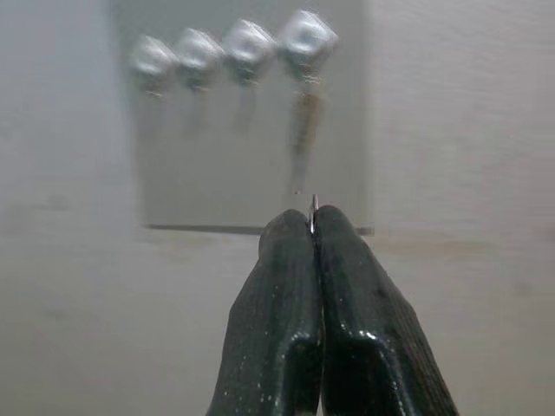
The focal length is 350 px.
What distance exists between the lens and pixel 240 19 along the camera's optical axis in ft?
1.222

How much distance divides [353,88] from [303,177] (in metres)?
0.105

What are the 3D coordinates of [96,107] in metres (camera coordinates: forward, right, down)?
(0.461, -0.236, -0.125)

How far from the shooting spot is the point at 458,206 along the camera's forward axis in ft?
1.162

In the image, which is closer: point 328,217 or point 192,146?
point 328,217

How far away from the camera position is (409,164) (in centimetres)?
35.7

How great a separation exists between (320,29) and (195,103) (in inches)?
6.36

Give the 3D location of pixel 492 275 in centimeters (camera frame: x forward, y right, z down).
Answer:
(35.9, 22.0, 7.4)

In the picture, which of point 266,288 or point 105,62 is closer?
point 266,288

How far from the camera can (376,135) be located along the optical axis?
0.359m

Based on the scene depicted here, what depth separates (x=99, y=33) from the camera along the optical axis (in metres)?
0.439

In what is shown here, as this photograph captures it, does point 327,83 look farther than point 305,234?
Yes

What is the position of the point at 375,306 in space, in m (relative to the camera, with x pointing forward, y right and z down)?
(0.061, 0.017, 0.018)

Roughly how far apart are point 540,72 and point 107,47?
0.467 metres

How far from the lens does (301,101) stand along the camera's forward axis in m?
0.371

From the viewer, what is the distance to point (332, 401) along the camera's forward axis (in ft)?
0.209

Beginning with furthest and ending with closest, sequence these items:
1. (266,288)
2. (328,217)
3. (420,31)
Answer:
(420,31)
(328,217)
(266,288)

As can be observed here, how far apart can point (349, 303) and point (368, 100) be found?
1.069 feet

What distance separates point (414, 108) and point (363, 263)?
318mm

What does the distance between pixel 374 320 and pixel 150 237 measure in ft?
1.508

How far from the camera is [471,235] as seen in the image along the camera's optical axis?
1.170 feet

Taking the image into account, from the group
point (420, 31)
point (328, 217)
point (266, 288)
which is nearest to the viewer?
point (266, 288)

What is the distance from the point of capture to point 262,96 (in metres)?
0.384
